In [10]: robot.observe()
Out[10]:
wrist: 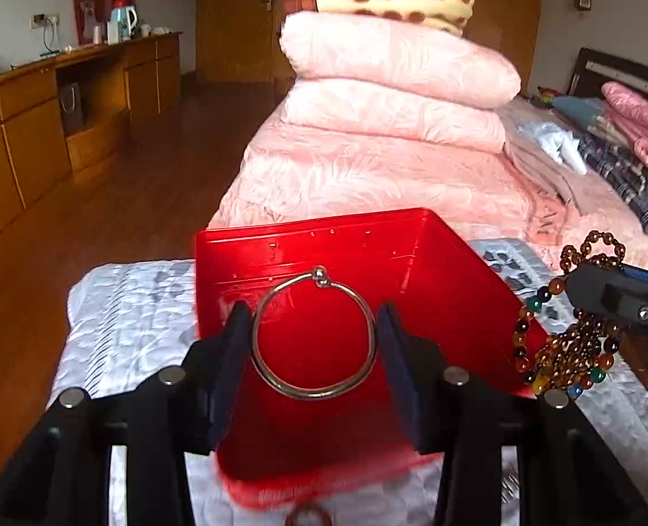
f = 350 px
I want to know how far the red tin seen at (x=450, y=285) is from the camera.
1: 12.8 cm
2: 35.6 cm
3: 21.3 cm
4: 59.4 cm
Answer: 2: 35.6 cm
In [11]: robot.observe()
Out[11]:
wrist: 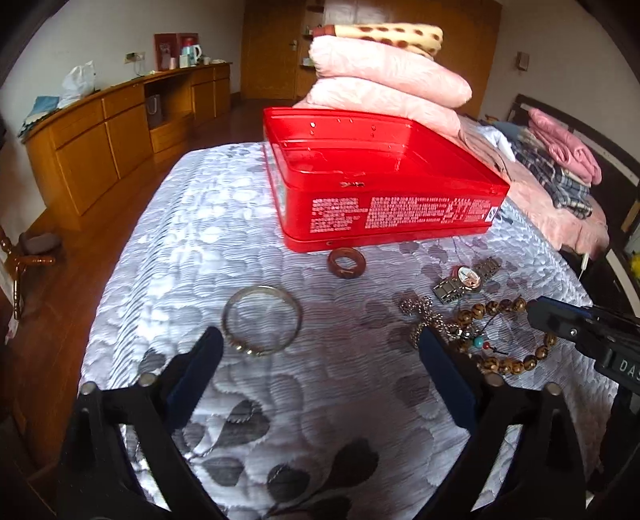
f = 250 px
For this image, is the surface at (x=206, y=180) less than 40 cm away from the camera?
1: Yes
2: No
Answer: 1: Yes
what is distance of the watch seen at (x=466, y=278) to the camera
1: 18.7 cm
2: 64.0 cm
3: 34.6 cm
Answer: 1: 18.7 cm
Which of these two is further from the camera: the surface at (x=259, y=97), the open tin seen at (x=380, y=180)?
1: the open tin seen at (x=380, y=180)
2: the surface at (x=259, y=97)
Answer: 2: the surface at (x=259, y=97)
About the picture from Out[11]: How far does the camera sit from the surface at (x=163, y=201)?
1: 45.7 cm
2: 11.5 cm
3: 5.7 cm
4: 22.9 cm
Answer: 4: 22.9 cm
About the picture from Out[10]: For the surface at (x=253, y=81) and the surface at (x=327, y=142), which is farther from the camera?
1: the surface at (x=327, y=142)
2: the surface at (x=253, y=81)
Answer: 2: the surface at (x=253, y=81)
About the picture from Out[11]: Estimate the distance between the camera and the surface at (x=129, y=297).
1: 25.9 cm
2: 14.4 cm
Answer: 2: 14.4 cm
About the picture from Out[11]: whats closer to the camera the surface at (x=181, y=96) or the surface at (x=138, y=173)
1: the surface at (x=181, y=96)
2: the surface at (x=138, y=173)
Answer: 2: the surface at (x=138, y=173)
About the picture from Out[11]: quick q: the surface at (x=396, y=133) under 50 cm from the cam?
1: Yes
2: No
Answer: 1: Yes
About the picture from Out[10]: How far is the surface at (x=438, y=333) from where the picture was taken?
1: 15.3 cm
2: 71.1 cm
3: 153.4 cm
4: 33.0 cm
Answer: 4: 33.0 cm
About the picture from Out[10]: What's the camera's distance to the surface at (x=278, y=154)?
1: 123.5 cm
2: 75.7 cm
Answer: 2: 75.7 cm
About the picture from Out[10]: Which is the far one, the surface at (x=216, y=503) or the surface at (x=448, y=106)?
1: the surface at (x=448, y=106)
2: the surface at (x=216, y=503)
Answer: 1: the surface at (x=448, y=106)
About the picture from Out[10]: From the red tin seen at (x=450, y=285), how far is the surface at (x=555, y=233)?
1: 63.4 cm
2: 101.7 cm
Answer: 1: 63.4 cm
